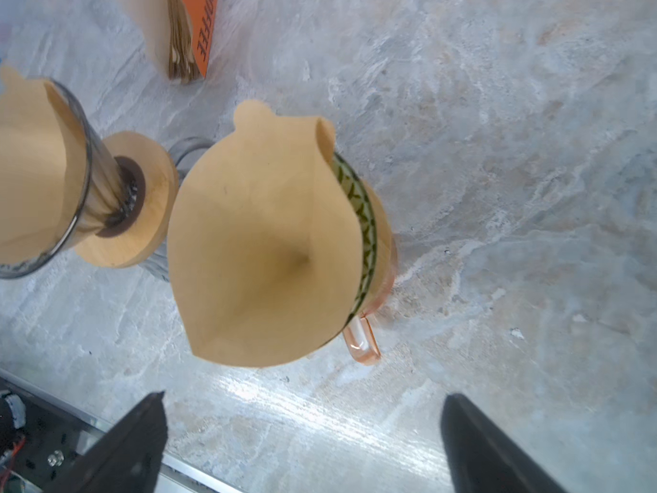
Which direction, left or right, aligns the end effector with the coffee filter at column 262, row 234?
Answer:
left
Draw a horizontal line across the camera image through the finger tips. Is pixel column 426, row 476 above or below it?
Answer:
below
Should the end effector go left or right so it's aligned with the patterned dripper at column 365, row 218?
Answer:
right
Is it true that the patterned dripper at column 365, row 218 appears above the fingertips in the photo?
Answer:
yes
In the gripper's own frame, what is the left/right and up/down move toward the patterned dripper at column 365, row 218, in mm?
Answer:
25 millimeters right, 34 millimeters up
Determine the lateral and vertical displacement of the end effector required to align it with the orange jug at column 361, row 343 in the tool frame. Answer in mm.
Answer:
39 millimeters right, 70 millimeters down
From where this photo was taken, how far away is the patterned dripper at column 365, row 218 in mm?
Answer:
126 millimeters
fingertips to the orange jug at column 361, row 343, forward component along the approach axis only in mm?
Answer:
93 millimeters
